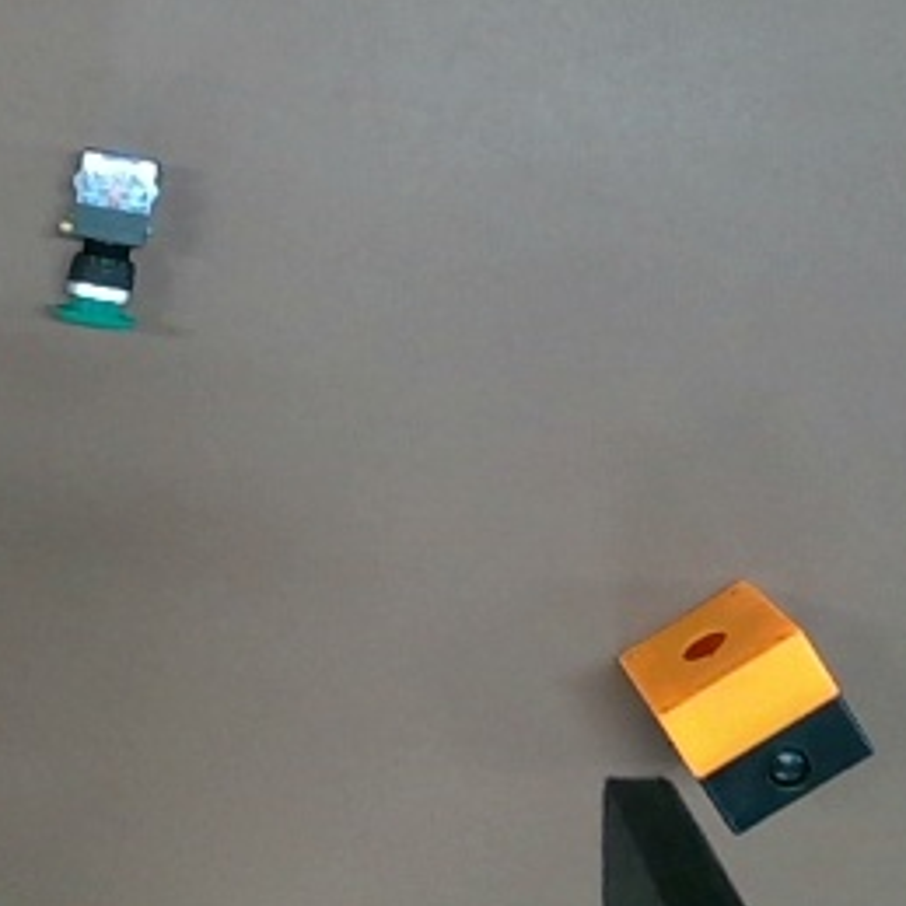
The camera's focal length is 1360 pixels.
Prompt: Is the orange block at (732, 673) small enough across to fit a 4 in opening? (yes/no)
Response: Yes

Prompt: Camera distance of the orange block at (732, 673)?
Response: Around 57.1 cm

